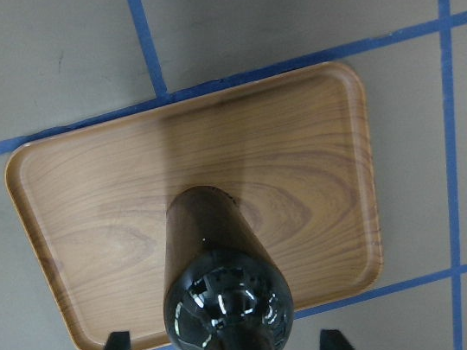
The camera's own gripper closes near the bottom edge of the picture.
Find the distance between the tray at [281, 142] and the camera. Measure in cm. Return JSON.
Answer:
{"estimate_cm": 35.0}
Lateral shift needed to align the end effector with the tray? Measure in cm. Return JSON. Positive means right.
Answer:
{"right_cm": 6.5}
in the cam frame, jaws up or down toward the tray
Return JSON.
Answer:
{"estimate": "up"}
